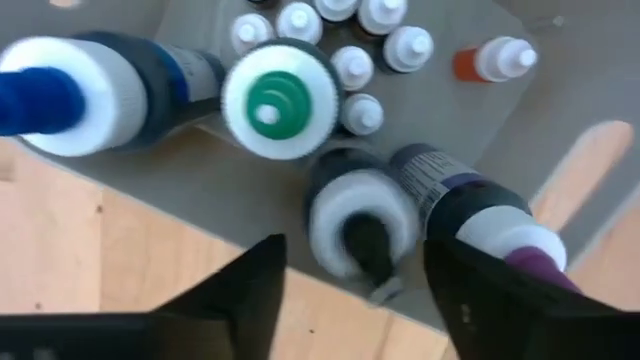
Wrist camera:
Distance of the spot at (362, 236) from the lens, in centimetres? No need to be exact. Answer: 9
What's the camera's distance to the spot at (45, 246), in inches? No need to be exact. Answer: 8
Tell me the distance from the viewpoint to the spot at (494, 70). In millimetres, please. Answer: 136
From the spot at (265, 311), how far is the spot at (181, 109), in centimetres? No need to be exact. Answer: 7
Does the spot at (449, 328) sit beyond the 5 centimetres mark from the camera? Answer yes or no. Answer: Yes
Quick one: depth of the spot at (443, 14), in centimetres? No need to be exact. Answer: 16
